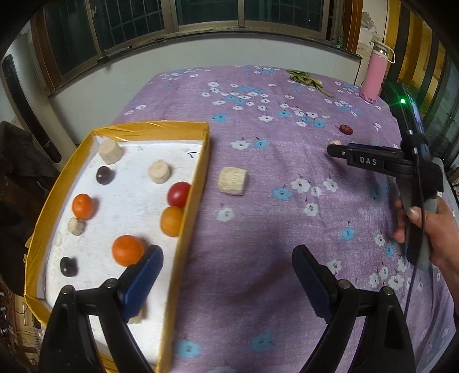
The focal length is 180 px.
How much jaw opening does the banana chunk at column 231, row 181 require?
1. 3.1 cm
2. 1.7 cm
1
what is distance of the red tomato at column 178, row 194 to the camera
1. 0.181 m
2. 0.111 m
1
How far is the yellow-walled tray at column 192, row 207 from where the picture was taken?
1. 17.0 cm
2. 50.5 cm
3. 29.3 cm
1
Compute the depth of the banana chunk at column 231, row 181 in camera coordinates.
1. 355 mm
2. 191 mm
2
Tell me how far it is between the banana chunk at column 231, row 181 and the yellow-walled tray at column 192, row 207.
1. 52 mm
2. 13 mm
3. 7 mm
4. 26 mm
1
